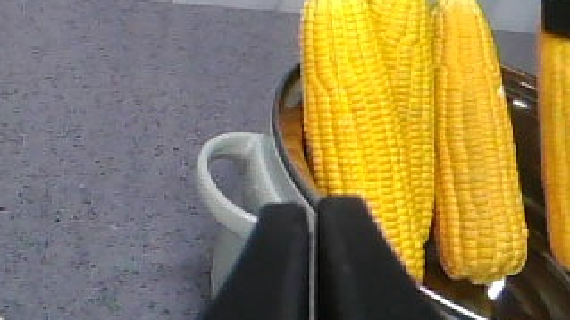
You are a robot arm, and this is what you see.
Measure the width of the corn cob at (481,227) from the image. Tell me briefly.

About 4.0cm across.

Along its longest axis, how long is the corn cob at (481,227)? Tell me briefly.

Around 15.3cm, longest side.

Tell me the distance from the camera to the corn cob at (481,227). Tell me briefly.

Estimated at 46.4cm.

